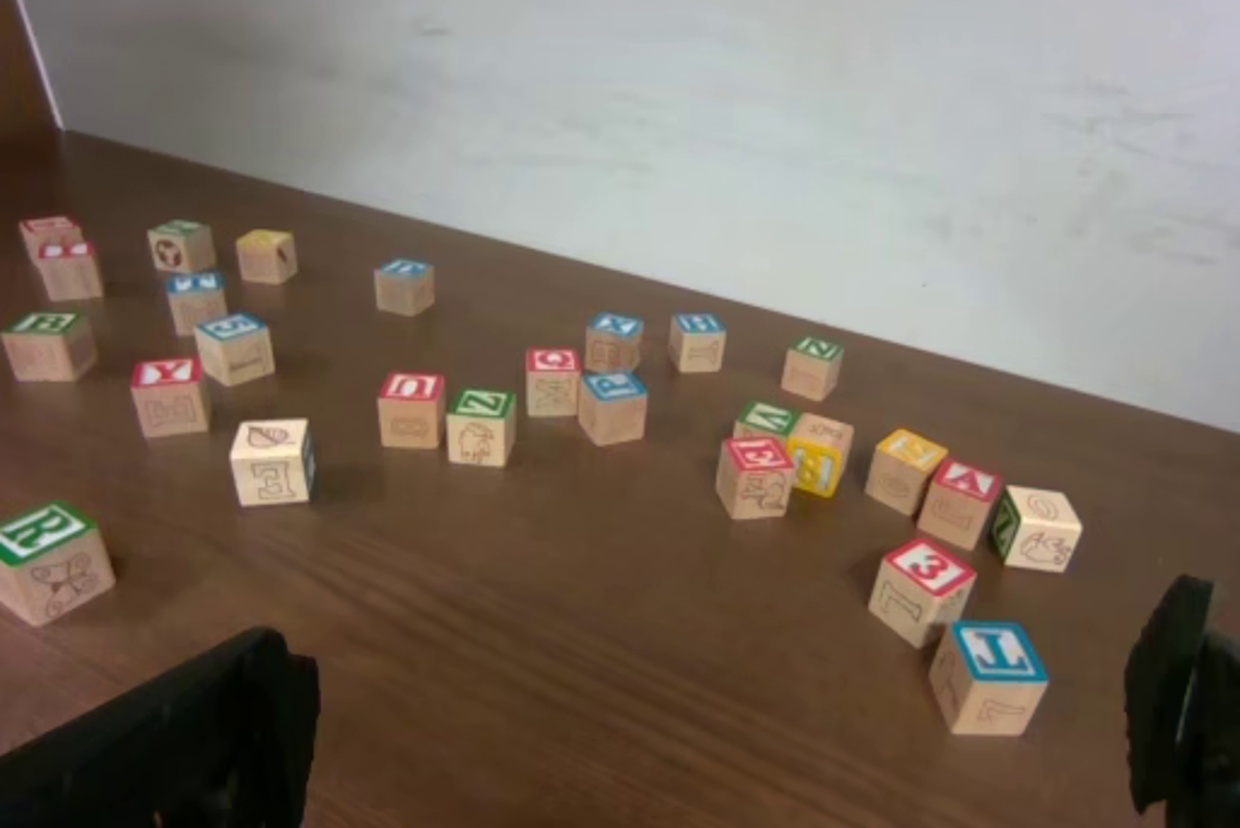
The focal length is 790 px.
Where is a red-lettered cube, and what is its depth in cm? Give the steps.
Pixel: (756, 469)
Endpoints: (756, 438), (756, 517)
Size in pixels = 517 − 438 = 79 px
Actual size ≈ 4.1 cm
Distance from the camera = focal length × actual size / size in pixels = 790 × 4.1 / 79 = 41.0 cm
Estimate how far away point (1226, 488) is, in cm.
48.1
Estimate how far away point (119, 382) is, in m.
0.448
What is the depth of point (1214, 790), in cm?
8.0
